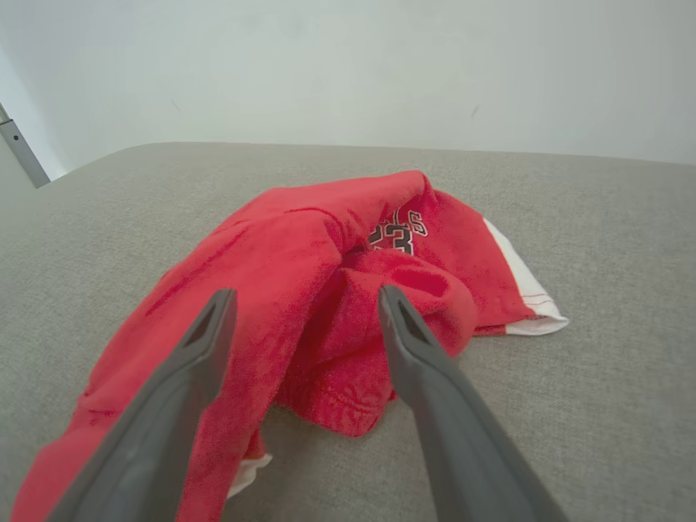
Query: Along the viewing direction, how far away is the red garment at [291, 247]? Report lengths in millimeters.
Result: 154 millimeters.
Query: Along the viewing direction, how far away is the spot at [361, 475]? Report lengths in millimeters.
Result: 139 millimeters.
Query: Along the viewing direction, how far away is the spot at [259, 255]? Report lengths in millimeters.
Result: 158 millimeters.
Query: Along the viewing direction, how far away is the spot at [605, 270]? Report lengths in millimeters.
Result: 211 millimeters.
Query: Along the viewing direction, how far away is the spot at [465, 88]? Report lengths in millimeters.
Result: 525 millimeters.
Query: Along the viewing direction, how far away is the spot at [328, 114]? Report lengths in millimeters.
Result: 619 millimeters.
